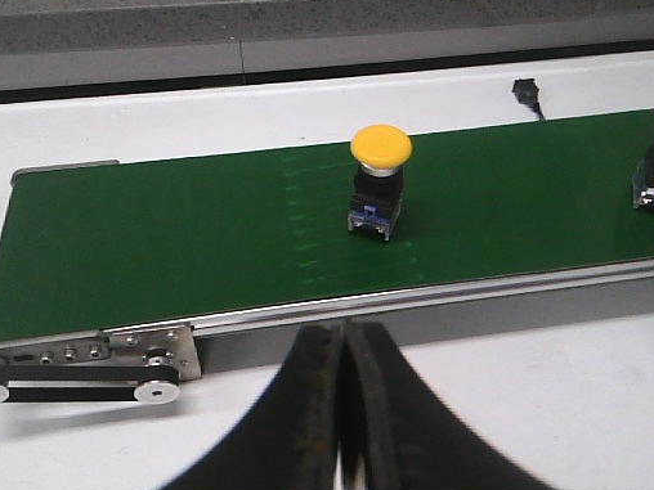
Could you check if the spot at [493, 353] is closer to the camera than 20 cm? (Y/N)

N

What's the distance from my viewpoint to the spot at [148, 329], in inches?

15.4 in

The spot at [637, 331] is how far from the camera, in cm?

46.5 cm

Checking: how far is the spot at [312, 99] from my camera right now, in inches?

25.3 in

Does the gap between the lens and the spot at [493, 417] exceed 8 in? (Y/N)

Y

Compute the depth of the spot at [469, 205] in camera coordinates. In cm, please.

45.1 cm

